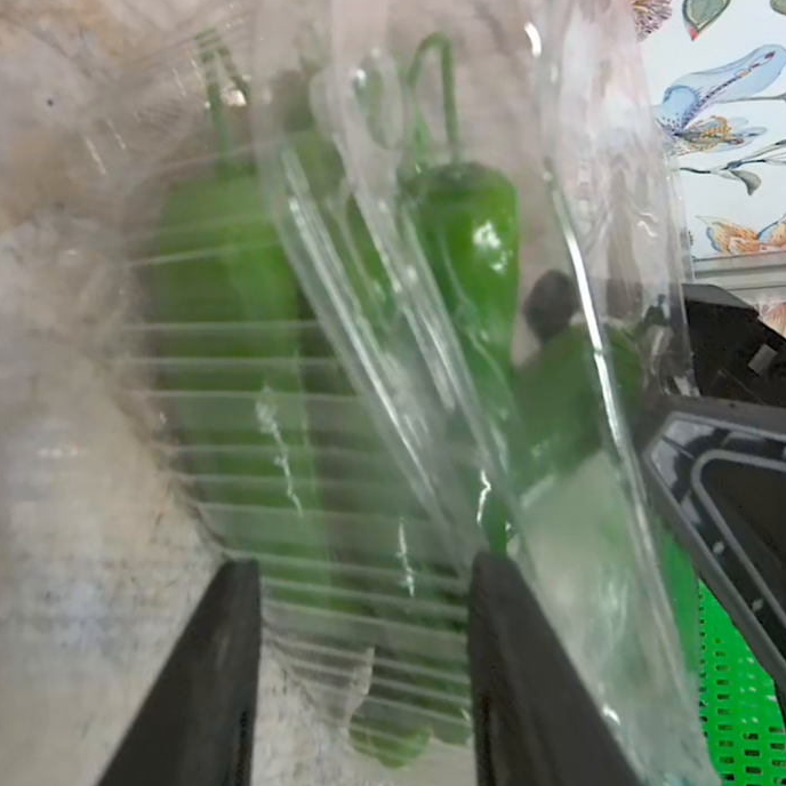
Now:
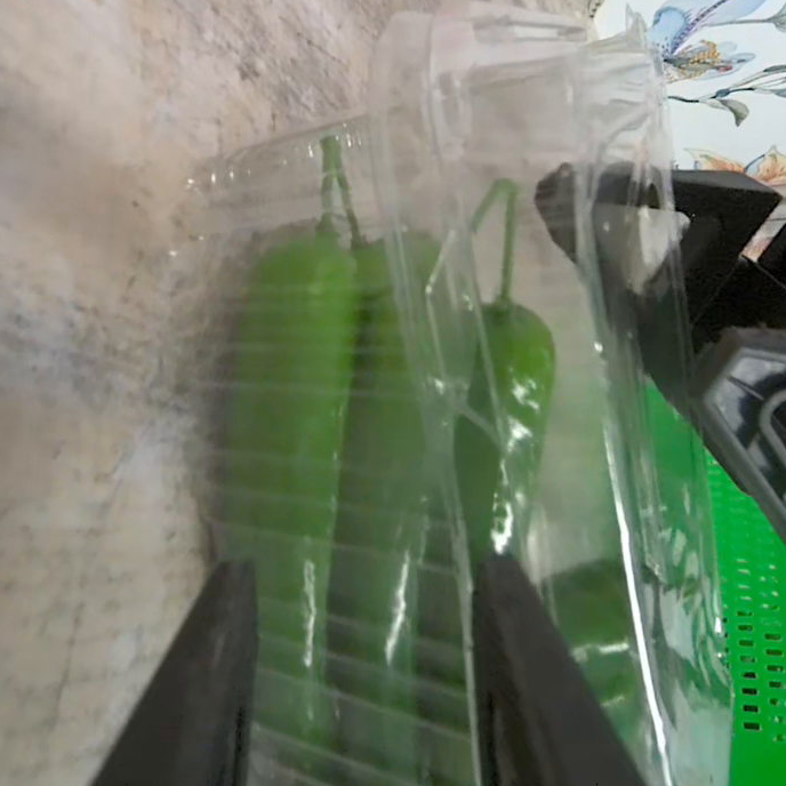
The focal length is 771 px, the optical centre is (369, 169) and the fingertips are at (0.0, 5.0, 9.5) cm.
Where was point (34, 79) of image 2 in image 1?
[66, 333]
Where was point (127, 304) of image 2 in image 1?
[154, 545]
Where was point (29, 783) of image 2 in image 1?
out of view
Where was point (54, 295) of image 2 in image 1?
[83, 558]
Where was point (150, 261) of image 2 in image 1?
[177, 491]
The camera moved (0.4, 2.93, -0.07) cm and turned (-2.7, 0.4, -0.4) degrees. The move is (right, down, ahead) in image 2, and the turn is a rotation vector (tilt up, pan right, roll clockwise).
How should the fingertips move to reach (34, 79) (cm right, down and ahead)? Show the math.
In image 1: (66, 333)
Lens distortion: small
Without the rotation = (66, 333) rotated by (2.7, -0.4, 0.4) degrees = (61, 294)
Disparity in y = 294 - 79 = 215 px
Pixels from centre = 294 - 169 = 125 px
Depth = (focal length × move down - pixels from centre × move ahead) / disparity = (771 × 2.93 - 125 × (-0.07)) / 215 = (2259.03 - (-8.75)) / 215 = 2267.78 / 215 = 10.5 cm
Right of the camera = (x - centre x) × depth / focal length = (34 - 369) × 10.5 / 771 = -4.6 cm
Down from the camera = (y - centre y) × depth / focal length = (79 - 169) × 10.5 / 771 = -1.2 cm
Offset = (right, down, depth) - fingertips = (-4.6, -1.2, 10.5) - (0.0, 5.0, 9.5) = (-4.6, -6.2, 1.0) cm
Between the fingers? no
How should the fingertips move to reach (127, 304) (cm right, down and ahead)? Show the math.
In image 1: (154, 545)
Lens distortion: small
Without the rotation = (154, 545) rotated by (2.7, -0.4, 0.4) degrees = (150, 500)
Disparity in y = 500 - 304 = 196 px
Pixels from centre = 500 - 169 = 331 px
Depth = (focal length × move down - pixels from centre × move ahead) / disparity = (771 × 2.93 - 331 × (-0.07)) / 196 = (2259.03 - (-23.17)) / 196 = 2282.2 / 196 = 11.6 cm
Right of the camera = (x - centre x) × depth / focal length = (127 - 369) × 11.6 / 771 = -3.6 cm
Down from the camera = (y - centre y) × depth / focal length = (304 - 169) × 11.6 / 771 = 2.0 cm
Offset = (right, down, depth) - fingertips = (-3.6, 2.0, 11.6) - (0.0, 5.0, 9.5) = (-3.6, -3.0, 2.1) cm
Between the fingers? no
